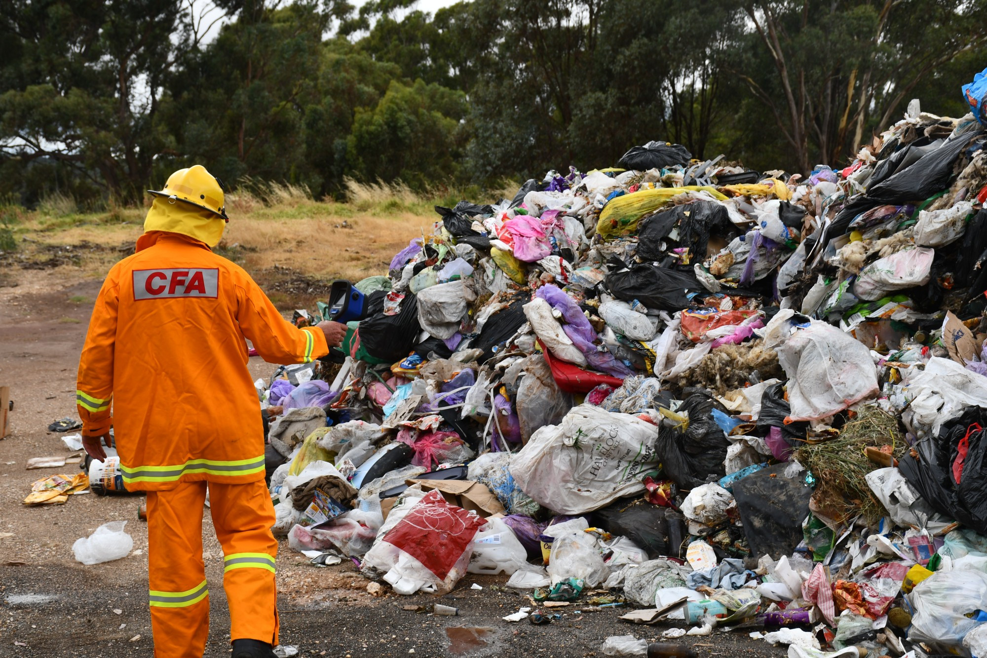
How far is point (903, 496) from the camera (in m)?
5.469
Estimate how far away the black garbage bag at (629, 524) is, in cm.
681.6
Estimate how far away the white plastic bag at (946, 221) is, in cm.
723.4
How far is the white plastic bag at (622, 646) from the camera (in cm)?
507.8
